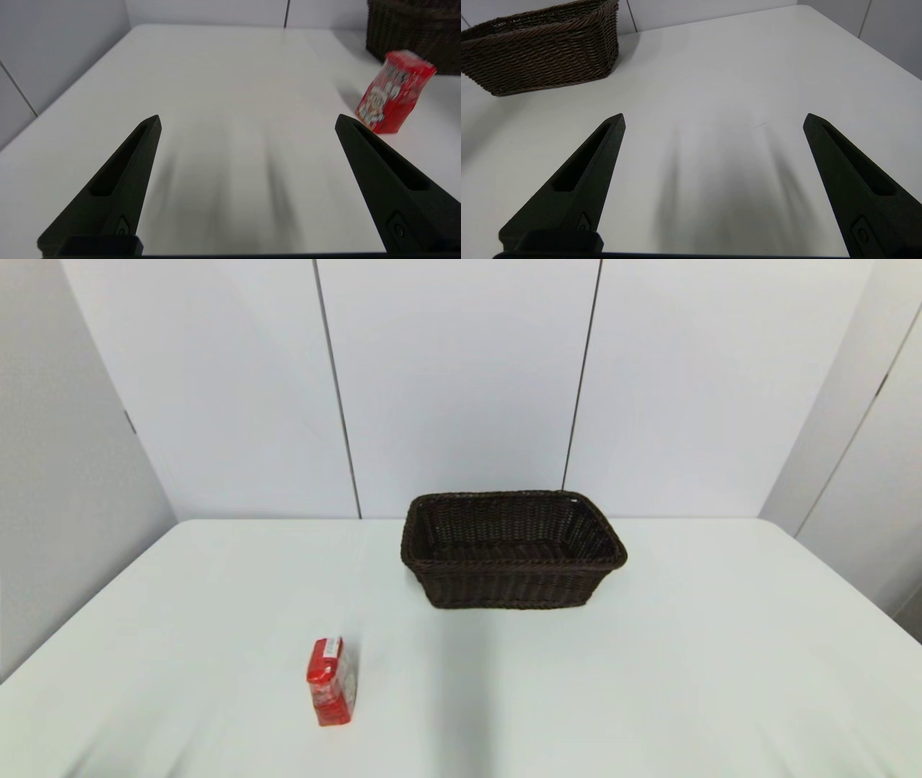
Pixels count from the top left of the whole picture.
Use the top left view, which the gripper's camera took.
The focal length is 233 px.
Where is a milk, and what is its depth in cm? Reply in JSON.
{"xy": [395, 93], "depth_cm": 25.2}
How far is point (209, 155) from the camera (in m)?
0.252
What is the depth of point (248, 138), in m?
0.275
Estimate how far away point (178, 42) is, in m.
0.508
